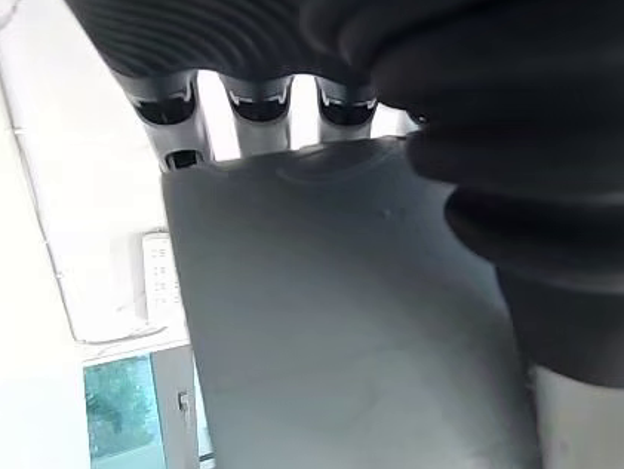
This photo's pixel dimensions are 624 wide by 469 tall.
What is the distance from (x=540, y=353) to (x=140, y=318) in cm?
103.3

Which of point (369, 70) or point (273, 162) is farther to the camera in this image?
point (273, 162)

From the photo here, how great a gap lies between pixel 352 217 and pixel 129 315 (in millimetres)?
986

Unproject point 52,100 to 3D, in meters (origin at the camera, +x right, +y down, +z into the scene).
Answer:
(-0.352, -0.183, 0.664)

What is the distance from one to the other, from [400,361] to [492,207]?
0.123 ft

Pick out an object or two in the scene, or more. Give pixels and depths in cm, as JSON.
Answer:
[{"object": "cup", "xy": [332, 352], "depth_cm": 8.5}]

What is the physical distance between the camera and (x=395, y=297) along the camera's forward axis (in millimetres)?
89

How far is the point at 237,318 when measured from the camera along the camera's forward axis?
8.7 cm

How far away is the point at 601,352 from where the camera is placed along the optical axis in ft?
0.186

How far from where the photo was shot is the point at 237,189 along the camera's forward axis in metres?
0.100

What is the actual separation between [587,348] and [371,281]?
4.2 cm

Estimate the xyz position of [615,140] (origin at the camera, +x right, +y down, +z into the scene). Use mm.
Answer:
(32, -10, 44)

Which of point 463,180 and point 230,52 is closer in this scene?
point 463,180

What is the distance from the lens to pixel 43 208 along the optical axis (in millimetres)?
763

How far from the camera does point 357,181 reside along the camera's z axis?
100 millimetres

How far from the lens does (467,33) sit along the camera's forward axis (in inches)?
1.94

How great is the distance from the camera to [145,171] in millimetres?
782

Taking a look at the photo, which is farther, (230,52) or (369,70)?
(230,52)
